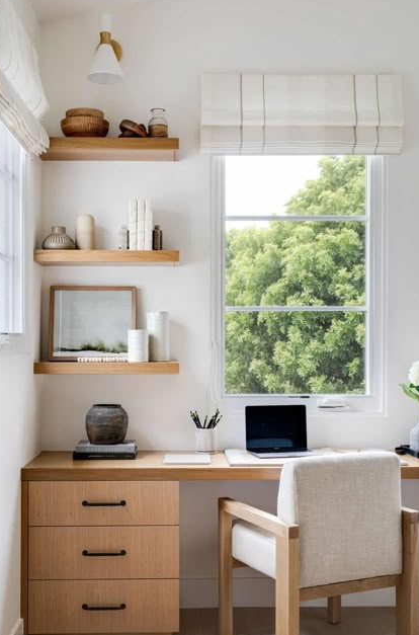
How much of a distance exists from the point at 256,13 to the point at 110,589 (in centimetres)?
272

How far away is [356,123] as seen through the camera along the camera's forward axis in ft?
11.0

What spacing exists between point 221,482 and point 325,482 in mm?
949

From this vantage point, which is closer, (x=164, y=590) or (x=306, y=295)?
(x=164, y=590)

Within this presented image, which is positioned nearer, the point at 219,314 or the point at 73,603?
the point at 73,603

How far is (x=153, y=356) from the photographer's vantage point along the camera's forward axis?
326 centimetres

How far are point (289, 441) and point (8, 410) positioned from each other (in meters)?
1.30

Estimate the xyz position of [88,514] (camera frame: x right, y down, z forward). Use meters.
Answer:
(-0.50, 0.81, 2.88)

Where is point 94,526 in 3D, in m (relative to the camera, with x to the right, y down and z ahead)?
(-0.47, 0.86, 2.88)

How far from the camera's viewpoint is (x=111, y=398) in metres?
3.39

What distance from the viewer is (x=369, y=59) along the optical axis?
3455mm

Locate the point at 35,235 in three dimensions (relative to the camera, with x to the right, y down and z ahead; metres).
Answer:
(-0.80, -0.38, 3.27)

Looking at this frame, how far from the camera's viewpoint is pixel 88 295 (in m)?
3.37

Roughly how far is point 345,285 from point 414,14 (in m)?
1.35

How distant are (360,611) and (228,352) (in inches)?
54.3

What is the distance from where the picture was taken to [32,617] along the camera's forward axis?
9.34 feet

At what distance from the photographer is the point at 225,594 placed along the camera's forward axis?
9.60 feet

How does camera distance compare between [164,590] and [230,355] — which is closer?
[164,590]

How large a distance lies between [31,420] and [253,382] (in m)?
1.07

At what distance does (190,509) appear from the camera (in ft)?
11.1

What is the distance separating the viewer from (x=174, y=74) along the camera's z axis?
11.2ft
